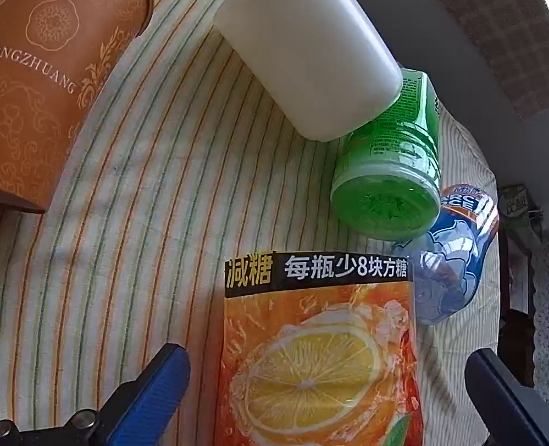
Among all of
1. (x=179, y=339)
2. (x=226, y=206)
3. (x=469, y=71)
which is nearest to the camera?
(x=179, y=339)

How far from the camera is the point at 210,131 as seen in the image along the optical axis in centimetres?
16.9

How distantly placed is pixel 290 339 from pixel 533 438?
0.08 m

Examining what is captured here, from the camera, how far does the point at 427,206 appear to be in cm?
17.6

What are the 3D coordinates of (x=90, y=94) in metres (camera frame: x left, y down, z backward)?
(0.062, -0.044, -0.096)

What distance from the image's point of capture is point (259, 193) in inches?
7.09

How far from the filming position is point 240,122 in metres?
0.18

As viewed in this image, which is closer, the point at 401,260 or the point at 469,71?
the point at 401,260

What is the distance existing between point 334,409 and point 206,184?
115 millimetres

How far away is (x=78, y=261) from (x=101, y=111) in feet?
0.22

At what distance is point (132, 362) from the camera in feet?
0.40

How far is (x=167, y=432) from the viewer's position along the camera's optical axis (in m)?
0.12

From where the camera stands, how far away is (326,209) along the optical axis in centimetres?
20.9

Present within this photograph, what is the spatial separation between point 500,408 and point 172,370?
10.1 centimetres

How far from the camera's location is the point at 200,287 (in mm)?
149

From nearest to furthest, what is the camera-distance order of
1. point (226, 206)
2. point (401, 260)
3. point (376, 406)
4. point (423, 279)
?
1. point (376, 406)
2. point (401, 260)
3. point (226, 206)
4. point (423, 279)

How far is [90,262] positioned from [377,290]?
109mm

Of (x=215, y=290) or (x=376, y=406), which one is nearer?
(x=376, y=406)

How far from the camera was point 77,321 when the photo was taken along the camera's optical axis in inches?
4.45

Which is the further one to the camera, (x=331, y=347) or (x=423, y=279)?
(x=423, y=279)

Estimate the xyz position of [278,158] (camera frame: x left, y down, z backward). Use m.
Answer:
(-0.002, -0.037, -0.193)

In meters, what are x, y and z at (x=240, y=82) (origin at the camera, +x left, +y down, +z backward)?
(0.021, -0.082, -0.186)

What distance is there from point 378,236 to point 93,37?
188 millimetres
